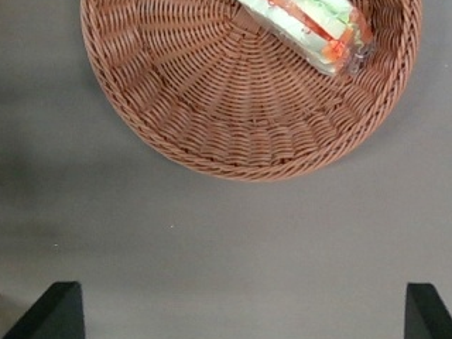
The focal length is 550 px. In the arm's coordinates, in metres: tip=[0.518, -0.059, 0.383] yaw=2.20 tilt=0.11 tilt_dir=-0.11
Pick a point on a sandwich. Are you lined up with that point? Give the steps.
Sandwich: at (295, 4)
Where the gripper would land: (303, 75)
Error right in the image ≈ -0.001 m
Error up in the image ≈ 0.070 m
Image right, in the arm's axes = (cos(yaw), sin(yaw)) = (cos(2.20), sin(2.20)) = (-0.589, 0.808)
Image up, in the arm's axes = (-sin(yaw), cos(yaw)) = (-0.808, -0.589)
Move = error right · image right + error up · image up = -0.001 · (-0.589, 0.808) + 0.070 · (-0.808, -0.589) = (-0.056, -0.042) m
New position = tip + move = (0.518, -0.059) + (-0.056, -0.042) = (0.462, -0.101) m
Distance to move = √((-0.056)² + (-0.042)²) = 0.070 m
Lined up (within 0.02 m)? 0.070 ≥ 0.02, so no
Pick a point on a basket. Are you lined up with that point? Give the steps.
Basket: at (160, 72)
Where the gripper would land: (303, 75)
Error right in the image ≈ -0.138 m
Error up in the image ≈ 0.003 m
Image right, in the arm's axes = (cos(yaw), sin(yaw)) = (cos(2.20), sin(2.20)) = (-0.589, 0.808)
Image up, in the arm's axes = (-sin(yaw), cos(yaw)) = (-0.808, -0.589)
Move = error right · image right + error up · image up = -0.138 · (-0.589, 0.808) + 0.003 · (-0.808, -0.589) = (0.079, -0.113) m
New position = tip + move = (0.518, -0.059) + (0.079, -0.113) = (0.597, -0.172) m
Distance to move = √(0.079² + (-0.113)²) = 0.138 m
Lined up (within 0.02 m)? 0.138 ≥ 0.02, so no
